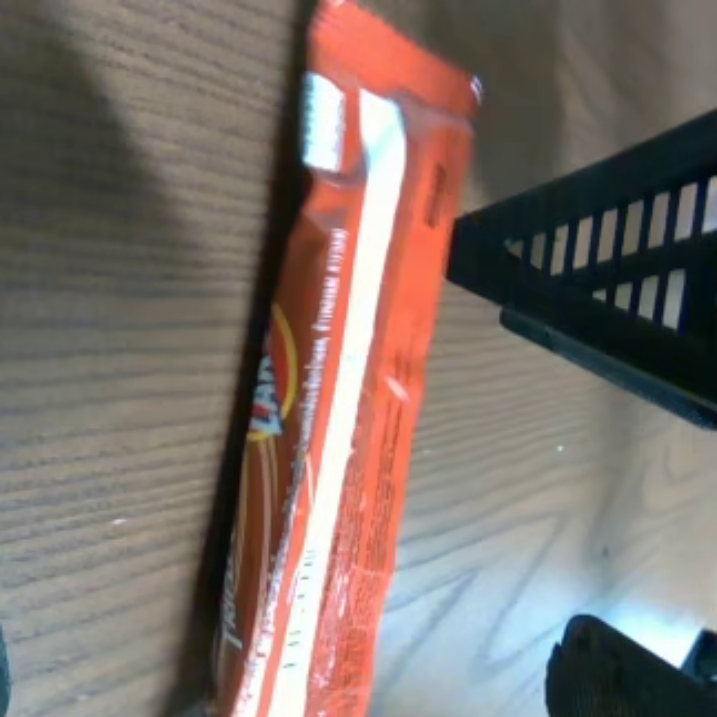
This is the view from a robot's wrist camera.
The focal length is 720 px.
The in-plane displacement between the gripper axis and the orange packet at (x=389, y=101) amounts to 26 millimetres to the right and 62 millimetres up.
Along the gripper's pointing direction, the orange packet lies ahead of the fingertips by 99 millimetres.
